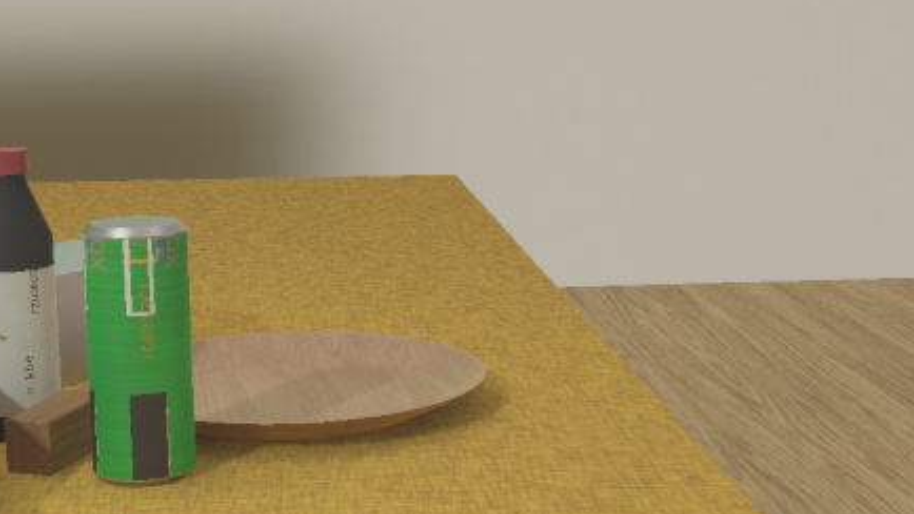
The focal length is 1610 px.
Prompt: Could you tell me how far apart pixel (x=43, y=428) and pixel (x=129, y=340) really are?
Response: 3 inches.

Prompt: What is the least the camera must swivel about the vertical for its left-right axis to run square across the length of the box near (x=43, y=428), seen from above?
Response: 15 deg.

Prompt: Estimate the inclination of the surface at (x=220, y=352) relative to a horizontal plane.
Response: 29 deg.

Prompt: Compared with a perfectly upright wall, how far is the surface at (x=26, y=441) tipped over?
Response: 0 deg.

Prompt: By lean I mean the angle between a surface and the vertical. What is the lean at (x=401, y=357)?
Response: 63 deg.

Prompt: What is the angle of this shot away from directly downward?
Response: 81 deg.

